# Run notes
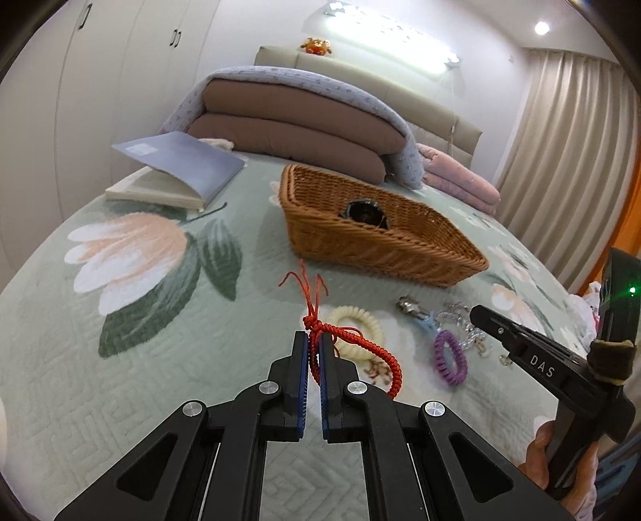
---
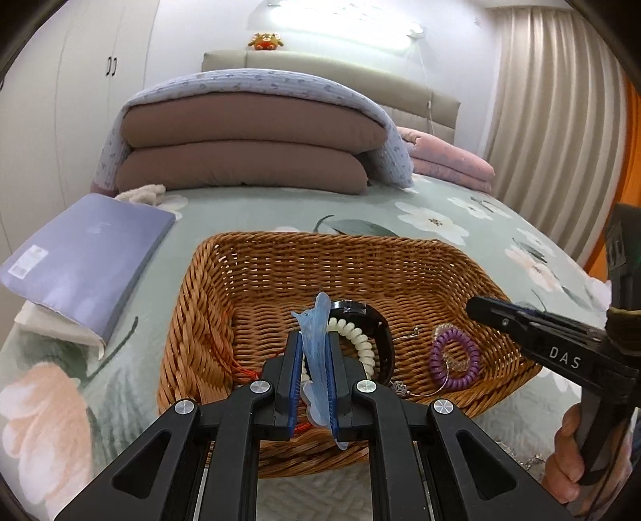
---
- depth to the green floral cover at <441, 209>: 25.0 inches
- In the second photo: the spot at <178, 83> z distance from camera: 13.4 inches
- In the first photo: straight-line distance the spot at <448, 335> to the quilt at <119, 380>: 11.0 inches
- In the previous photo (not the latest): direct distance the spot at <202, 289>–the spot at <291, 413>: 6.3 inches
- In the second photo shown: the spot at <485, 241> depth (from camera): 19.5 inches
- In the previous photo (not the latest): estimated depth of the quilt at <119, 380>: 4.3 inches
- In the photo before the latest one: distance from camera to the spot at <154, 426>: 3.9 inches
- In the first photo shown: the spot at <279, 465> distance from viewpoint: 4.3 inches
